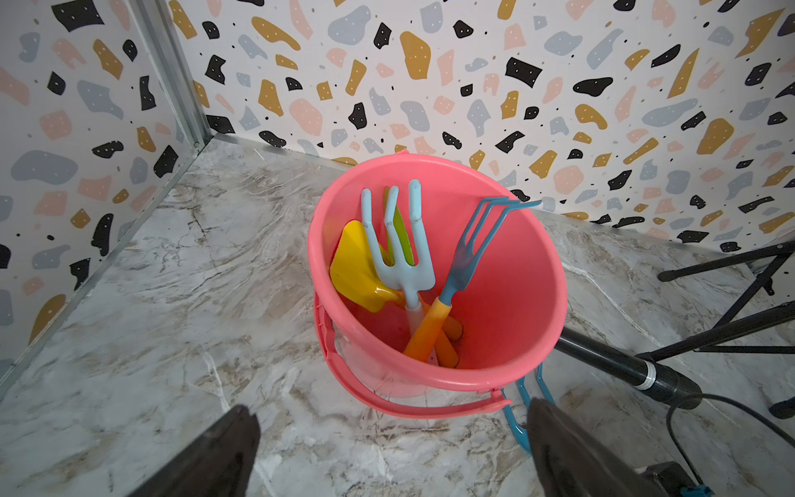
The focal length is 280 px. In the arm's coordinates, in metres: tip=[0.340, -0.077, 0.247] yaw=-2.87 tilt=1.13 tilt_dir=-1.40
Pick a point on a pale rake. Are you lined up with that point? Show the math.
Pale rake: at (405, 263)
Where the gripper would land, going straight down: (343, 460)
Error right in the image ≈ 0.034 m
Error up in the image ≈ 0.137 m
Image right, in the arm's axes = (cos(yaw), sin(yaw)) = (cos(-2.87), sin(-2.87)) = (-0.963, -0.268)
Image up, in the arm's axes = (-sin(yaw), cos(yaw)) = (0.268, -0.963)
Move = error right · image right + error up · image up = 0.034 · (-0.963, -0.268) + 0.137 · (0.268, -0.963) = (0.004, -0.141) m
Target = tip + move = (0.340, -0.077) + (0.004, -0.141) = (0.344, -0.218) m
Distance to move = √(0.004² + (-0.141)²) = 0.141 m
Lined up (within 0.02 m)? 0.141 ≥ 0.02, so no
